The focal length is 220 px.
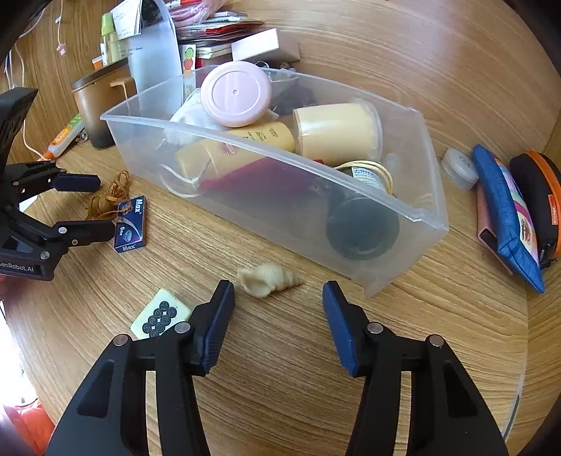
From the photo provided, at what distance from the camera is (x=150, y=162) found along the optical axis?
0.15m

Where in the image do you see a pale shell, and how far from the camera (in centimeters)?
(268,279), 12.3 centimeters

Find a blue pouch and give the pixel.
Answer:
(505, 210)

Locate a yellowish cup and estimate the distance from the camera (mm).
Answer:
(337, 132), 149 mm

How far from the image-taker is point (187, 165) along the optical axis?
0.412 ft

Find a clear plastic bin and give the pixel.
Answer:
(403, 218)

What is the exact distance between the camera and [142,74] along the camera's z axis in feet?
0.75

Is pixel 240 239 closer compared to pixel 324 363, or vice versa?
pixel 324 363

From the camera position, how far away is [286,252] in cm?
14.5

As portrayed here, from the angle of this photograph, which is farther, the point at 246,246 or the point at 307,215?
the point at 246,246

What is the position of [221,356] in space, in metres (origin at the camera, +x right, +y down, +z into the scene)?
(-0.030, 0.068, 0.103)

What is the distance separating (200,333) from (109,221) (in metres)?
0.13

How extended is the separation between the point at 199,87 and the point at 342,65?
200mm

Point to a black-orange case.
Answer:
(540,196)

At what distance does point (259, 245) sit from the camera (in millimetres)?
147

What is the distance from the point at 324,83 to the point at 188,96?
0.16 meters

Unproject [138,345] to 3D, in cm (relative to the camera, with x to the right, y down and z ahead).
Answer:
(-5.2, 4.2, 6.1)

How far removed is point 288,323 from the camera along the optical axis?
117 mm

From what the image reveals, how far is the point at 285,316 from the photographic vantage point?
12.0cm

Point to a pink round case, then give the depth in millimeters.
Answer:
[237,98], 150 millimeters

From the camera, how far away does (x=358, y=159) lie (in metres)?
0.16

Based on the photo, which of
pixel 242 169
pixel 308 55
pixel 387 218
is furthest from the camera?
pixel 308 55

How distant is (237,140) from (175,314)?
0.09m
